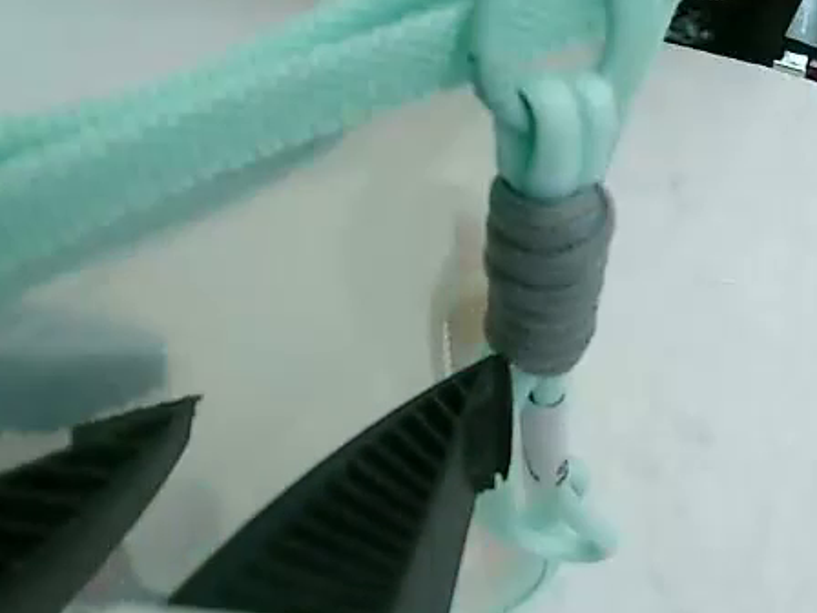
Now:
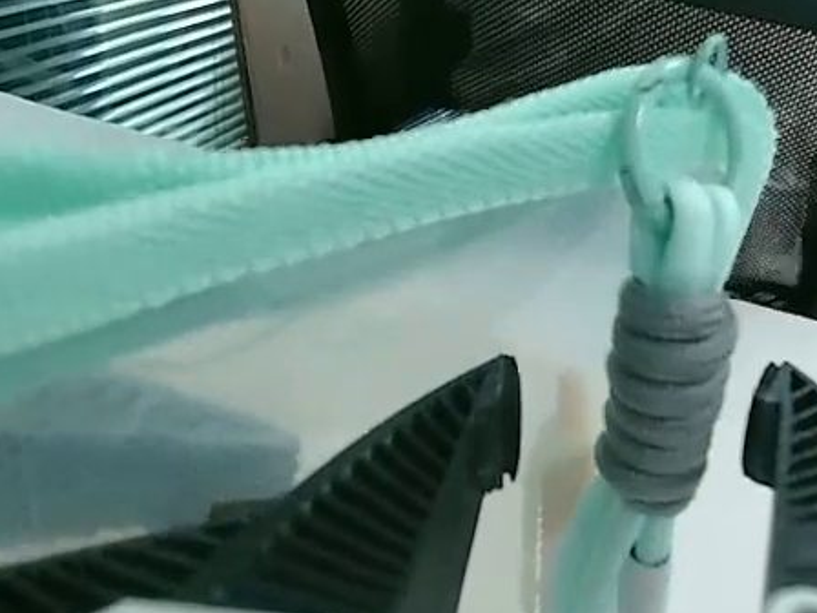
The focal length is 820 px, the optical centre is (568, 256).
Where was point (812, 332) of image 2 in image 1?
[741, 80]
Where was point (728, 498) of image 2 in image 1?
[644, 256]
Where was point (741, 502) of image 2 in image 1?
[655, 259]
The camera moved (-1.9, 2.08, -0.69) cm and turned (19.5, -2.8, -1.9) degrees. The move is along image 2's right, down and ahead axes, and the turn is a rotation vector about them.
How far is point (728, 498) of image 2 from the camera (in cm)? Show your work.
In image 1: (644, 256)
Lens distortion: small
Corrected for the turn = (644, 256) rotated by (-19.5, 2.8, 1.9) degrees = (686, 551)
Disparity in y = 551 - 498 = 53 px
Pixels from centre = 551 - 256 = 295 px
Depth = (focal length * move down - pixels from centre * move ahead) / disparity = (820 * 2.08 - 295 * (-0.69)) / 53 = (1705.6 - (-203.55)) / 53 = 1909.15 / 53 = 36.0 cm
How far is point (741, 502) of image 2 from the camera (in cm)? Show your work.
In image 1: (655, 259)
Lens distortion: small
Corrected for the turn = (655, 259) rotated by (-19.5, 2.8, 1.9) degrees = (698, 555)
Disparity in y = 555 - 502 = 53 px
Pixels from centre = 555 - 256 = 299 px
Depth = (focal length * move down - pixels from centre * move ahead) / disparity = (820 * 2.08 - 299 * (-0.69)) / 53 = (1705.6 - (-206.31)) / 53 = 1911.91 / 53 = 36.1 cm
